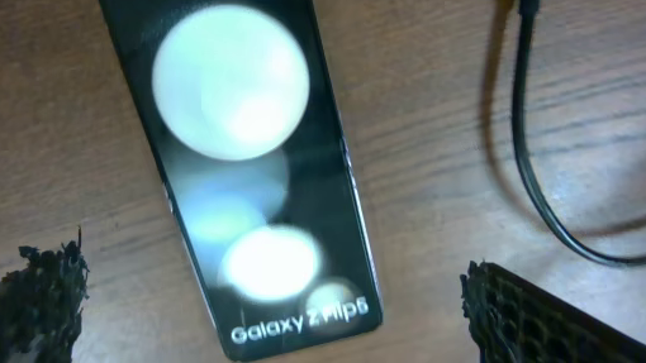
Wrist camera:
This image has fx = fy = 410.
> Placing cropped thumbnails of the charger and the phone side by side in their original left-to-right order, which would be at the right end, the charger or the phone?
The charger.
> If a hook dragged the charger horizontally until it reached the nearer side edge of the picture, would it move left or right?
Right.
